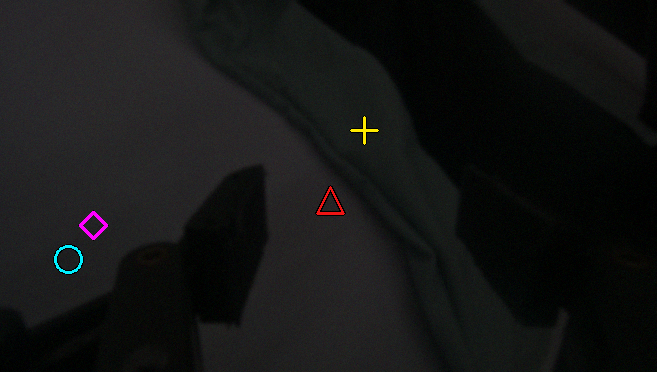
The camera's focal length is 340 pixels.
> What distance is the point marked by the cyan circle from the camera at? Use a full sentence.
Along the camera's viewing axis, the point marked by the cyan circle is 139 mm out.
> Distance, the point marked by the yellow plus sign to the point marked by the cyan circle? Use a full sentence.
Measured in 3D, the distance from the point marked by the yellow plus sign to the point marked by the cyan circle is 152 mm.
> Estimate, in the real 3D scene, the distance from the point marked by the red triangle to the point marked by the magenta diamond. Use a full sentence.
The point marked by the red triangle and the point marked by the magenta diamond sit about 113 mm from each other.
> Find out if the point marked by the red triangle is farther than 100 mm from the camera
Yes
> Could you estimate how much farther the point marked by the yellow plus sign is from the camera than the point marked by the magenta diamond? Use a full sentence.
Subtracting the depth of the point marked by the magenta diamond from that of the point marked by the yellow plus sign gives 43 mm.
